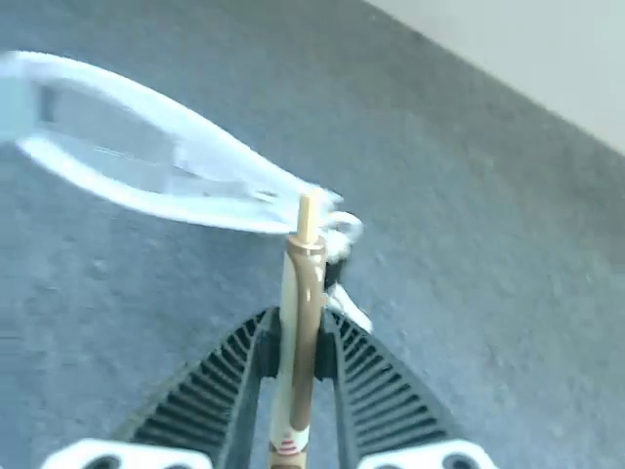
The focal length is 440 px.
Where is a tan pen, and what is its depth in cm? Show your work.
Pixel: (304, 258)
Endpoints: (282, 328), (318, 331)
Span in pixels = √((318 − 282)² + (331 − 328)²) = 36 px
Physical span ≈ 1.0 cm
Distance from the camera = focal length × physical span / span in pixels = 440 × 1.0 / 36 = 12.2 cm
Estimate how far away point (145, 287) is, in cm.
32.4
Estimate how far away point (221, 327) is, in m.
0.315
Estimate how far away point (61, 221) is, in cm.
34.3
